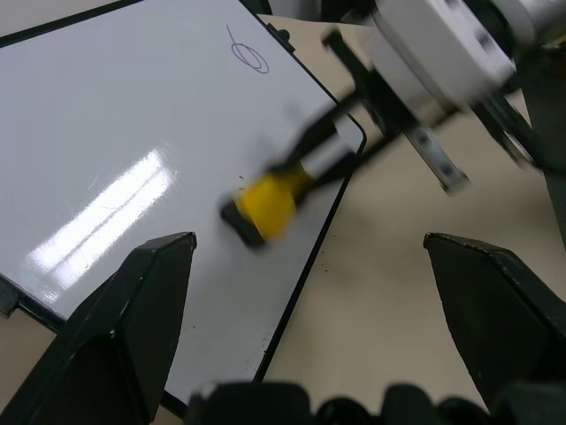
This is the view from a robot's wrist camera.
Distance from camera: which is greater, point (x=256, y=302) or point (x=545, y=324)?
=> point (x=256, y=302)
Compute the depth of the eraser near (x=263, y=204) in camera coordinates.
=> ~196 mm
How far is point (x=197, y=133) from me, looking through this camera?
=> ~213 mm
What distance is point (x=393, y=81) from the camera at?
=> ~143 mm
